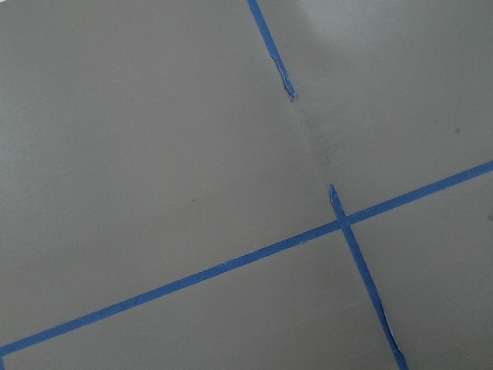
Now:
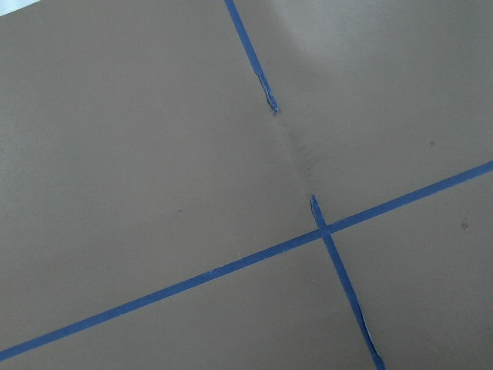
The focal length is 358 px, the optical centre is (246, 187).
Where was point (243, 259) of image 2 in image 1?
[259, 250]
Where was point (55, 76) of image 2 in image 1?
[63, 61]
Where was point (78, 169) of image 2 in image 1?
[88, 158]
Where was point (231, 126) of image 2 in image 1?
[246, 113]
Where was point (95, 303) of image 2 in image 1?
[107, 295]
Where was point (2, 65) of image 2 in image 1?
[10, 50]
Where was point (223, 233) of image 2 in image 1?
[237, 223]
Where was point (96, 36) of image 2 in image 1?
[106, 19]
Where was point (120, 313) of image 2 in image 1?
[132, 305]
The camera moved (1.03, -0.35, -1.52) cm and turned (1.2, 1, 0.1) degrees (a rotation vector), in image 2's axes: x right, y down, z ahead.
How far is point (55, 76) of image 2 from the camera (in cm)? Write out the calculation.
Match in image 1: (63, 61)
Lens distortion: small
Without the rotation = (63, 61) rotated by (-1.2, -1, -0.1) degrees = (56, 69)
Shift in y = 69 - 76 = -7 px, too small to triangulate
Estimated depth ≈ 44.5 cm
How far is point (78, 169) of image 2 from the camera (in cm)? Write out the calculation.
Match in image 1: (88, 158)
Lens distortion: small
Without the rotation = (88, 158) rotated by (-1.2, -1, -0.1) degrees = (81, 166)
Shift in x = 81 - 78 = 3 px, too small to triangulate
Estimated depth ≈ 42.5 cm
